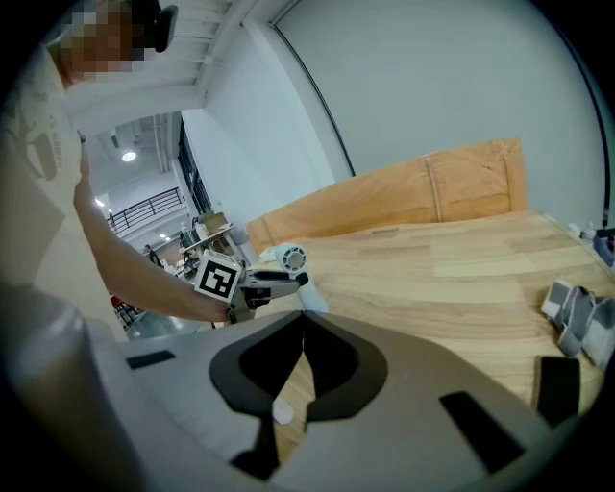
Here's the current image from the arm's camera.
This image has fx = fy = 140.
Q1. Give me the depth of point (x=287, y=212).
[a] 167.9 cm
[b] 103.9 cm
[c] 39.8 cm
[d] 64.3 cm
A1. [b] 103.9 cm

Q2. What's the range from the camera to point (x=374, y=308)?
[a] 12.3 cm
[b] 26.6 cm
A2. [b] 26.6 cm

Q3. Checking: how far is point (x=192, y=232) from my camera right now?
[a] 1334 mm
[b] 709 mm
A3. [a] 1334 mm

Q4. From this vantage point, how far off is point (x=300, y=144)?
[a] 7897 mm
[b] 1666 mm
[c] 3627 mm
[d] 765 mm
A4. [d] 765 mm

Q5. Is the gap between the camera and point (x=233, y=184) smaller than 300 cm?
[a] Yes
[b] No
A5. [a] Yes

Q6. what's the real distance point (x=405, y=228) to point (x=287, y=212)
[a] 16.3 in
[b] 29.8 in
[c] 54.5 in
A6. [b] 29.8 in

